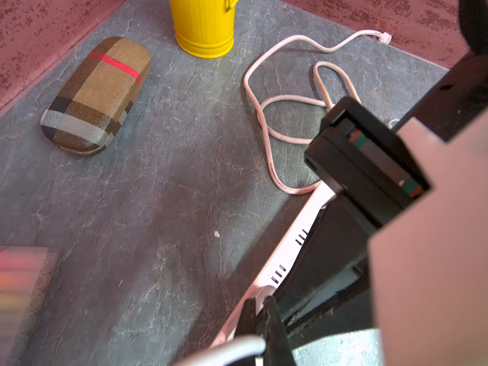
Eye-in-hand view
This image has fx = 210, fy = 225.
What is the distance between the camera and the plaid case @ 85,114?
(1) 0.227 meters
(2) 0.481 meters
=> 1
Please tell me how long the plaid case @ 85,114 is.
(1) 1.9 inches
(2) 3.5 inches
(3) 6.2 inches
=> 3
